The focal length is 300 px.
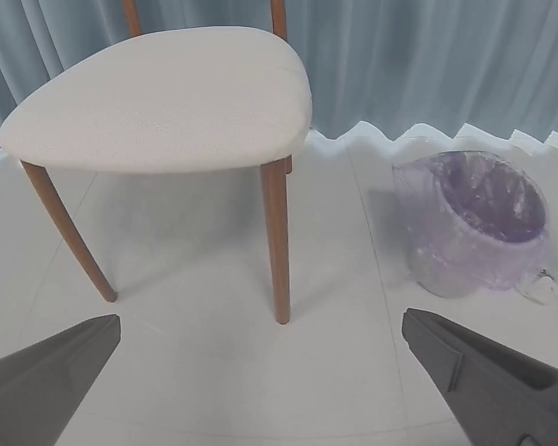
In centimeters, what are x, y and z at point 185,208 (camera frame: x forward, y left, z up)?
(78.9, 24.9, 3.5)

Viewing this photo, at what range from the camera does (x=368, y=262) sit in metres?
0.696

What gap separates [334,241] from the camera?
2.397 feet

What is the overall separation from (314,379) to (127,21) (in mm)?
803

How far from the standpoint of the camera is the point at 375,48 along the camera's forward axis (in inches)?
28.67

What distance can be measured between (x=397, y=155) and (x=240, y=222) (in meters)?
0.534

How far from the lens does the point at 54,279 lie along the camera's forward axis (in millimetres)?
645

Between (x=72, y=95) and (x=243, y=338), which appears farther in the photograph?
(x=243, y=338)

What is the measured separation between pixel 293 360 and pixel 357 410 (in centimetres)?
14.8

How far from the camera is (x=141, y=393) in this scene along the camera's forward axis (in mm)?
518

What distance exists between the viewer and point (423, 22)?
595mm

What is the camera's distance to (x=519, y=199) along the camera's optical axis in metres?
0.511

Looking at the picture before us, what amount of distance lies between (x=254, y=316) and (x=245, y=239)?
19.2 centimetres

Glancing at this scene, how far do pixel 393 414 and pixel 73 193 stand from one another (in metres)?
0.990

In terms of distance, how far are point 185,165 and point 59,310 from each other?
0.608 metres

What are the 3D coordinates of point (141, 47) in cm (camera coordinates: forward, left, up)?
(41.8, 22.9, 28.8)

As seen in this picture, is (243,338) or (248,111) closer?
(248,111)

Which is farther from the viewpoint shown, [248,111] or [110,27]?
[110,27]

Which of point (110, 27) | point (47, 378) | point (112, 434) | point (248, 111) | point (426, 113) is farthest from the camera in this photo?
point (426, 113)

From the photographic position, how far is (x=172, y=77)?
33.7 centimetres

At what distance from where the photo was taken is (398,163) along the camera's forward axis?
89.2 centimetres

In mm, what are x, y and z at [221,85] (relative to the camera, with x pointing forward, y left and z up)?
(317, 65, 156)

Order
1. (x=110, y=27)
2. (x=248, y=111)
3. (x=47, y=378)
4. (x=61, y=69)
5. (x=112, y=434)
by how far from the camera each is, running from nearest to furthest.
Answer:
(x=47, y=378) < (x=248, y=111) < (x=112, y=434) < (x=110, y=27) < (x=61, y=69)
